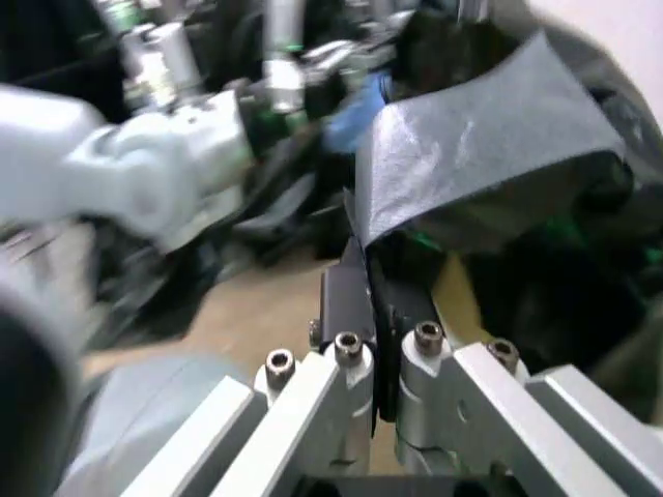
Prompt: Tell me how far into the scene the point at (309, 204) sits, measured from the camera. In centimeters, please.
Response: 80.7cm.

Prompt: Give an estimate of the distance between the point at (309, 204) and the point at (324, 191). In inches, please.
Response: 1.8in.

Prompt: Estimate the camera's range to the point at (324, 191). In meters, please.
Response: 0.814m.

